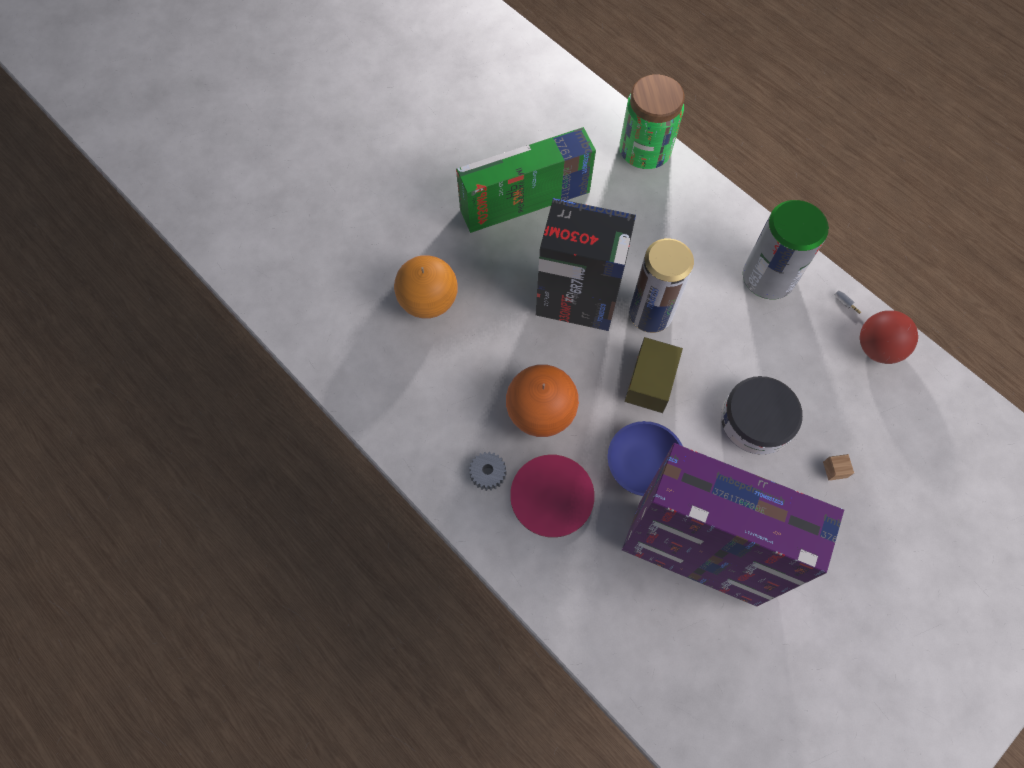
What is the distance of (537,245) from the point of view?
105.8 centimetres

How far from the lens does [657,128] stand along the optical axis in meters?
1.020

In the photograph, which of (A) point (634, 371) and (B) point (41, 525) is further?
(B) point (41, 525)

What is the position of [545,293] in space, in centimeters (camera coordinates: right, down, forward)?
(3.8, -10.4, 96.3)

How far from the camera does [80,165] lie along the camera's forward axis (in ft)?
6.455

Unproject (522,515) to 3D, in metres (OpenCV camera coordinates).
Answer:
(0.012, 0.145, 0.924)

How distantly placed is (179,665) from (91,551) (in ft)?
0.954

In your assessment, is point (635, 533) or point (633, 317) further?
point (633, 317)

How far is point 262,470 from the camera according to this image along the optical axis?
1.690 m

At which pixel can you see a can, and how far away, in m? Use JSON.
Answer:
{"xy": [761, 415], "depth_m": 0.936}

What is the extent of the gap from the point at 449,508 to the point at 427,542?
0.732m

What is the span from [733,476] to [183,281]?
148.4 centimetres

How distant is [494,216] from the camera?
105.1 cm

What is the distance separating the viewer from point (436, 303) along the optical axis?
0.970 m

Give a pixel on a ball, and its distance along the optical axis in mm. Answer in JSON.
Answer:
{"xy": [889, 337], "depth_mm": 948}

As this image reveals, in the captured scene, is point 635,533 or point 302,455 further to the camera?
point 302,455

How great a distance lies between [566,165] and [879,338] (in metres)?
0.414

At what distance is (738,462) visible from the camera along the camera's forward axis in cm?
95.2

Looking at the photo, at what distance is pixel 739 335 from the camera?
1.012m
